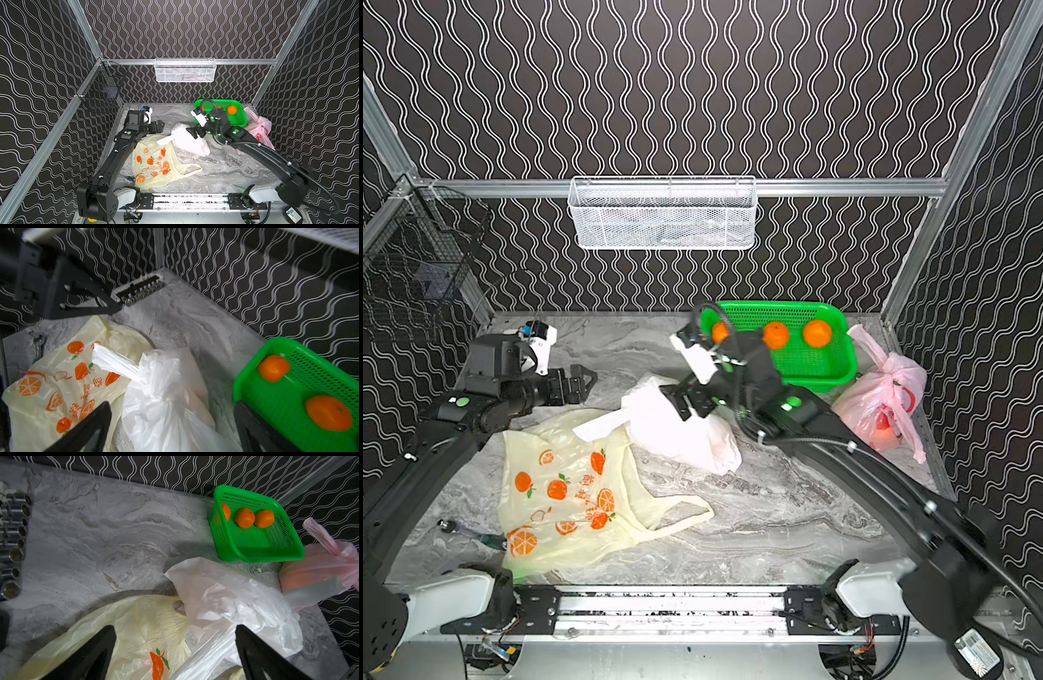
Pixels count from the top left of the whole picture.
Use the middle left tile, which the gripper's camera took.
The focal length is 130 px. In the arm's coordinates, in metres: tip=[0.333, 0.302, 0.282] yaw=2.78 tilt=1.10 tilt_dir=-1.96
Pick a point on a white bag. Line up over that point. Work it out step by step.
White bag: at (165, 402)
Going straight down, the gripper lands at: (169, 421)
Offset right in the picture ≈ -0.007 m
Offset up in the picture ≈ 0.021 m
Picture right, in the arm's axes = (cos(yaw), sin(yaw)) = (cos(2.78), sin(2.78)) = (-0.935, 0.354)
Picture up, in the arm's axes = (-sin(yaw), cos(yaw)) = (-0.354, -0.935)
Move = offset right × picture right + offset up × picture up = -0.007 × (-0.935, 0.354) + 0.021 × (-0.354, -0.935) = (-0.001, -0.022) m
New position = tip + move = (0.333, 0.302) + (-0.001, -0.022) = (0.332, 0.280) m
Length of the move = √((-0.001)² + (-0.022)²) = 0.022 m
Lined up to begin with (within 0.02 m)? 0.022 ≥ 0.02, so no
